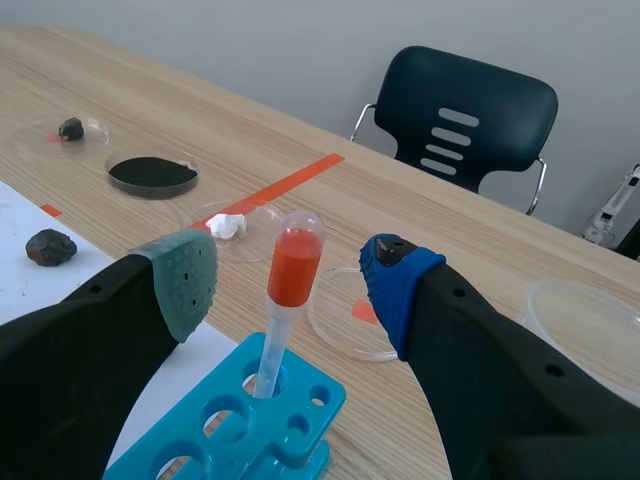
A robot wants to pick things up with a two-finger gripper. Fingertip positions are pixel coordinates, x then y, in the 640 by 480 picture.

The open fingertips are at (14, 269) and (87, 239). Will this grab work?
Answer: Yes

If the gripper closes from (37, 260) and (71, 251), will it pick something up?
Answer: No

